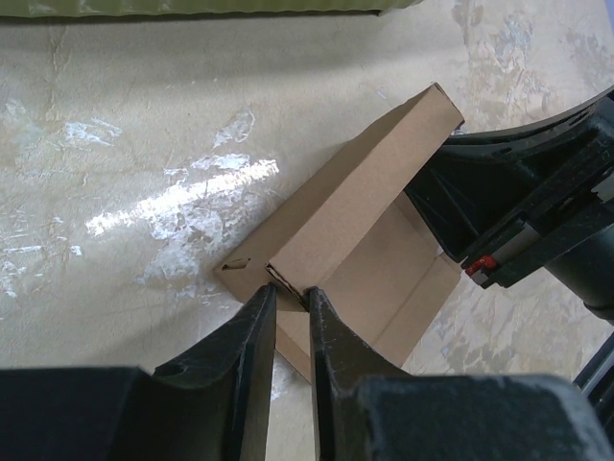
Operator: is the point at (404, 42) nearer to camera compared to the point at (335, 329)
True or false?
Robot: False
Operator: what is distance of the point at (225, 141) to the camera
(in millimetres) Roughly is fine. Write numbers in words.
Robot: Two hundred fifteen millimetres
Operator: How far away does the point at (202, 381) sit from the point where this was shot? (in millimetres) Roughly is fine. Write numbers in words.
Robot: Sixty-two millimetres
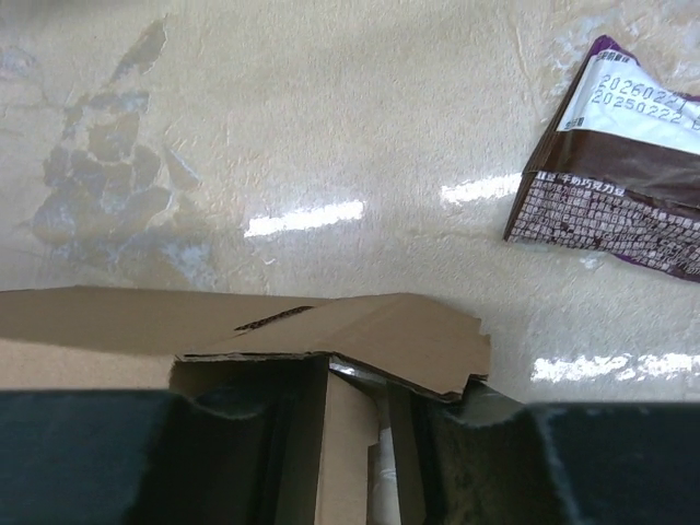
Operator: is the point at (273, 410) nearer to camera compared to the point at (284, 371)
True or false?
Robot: True
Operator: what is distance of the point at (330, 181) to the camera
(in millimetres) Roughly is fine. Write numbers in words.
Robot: One hundred fifty-seven millimetres
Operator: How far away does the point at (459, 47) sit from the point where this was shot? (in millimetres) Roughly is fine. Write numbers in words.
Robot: One hundred forty millimetres
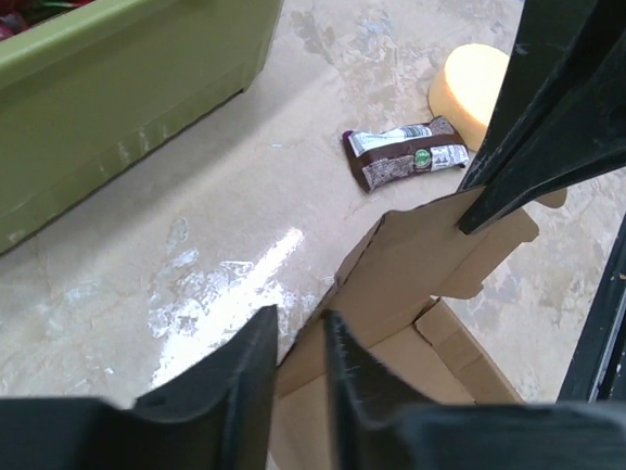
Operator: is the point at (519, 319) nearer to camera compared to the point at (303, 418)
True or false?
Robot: False
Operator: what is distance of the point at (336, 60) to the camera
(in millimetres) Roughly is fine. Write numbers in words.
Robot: Four hundred thirty-five millimetres
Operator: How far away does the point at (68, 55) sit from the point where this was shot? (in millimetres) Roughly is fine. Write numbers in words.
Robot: One hundred eighty-nine millimetres
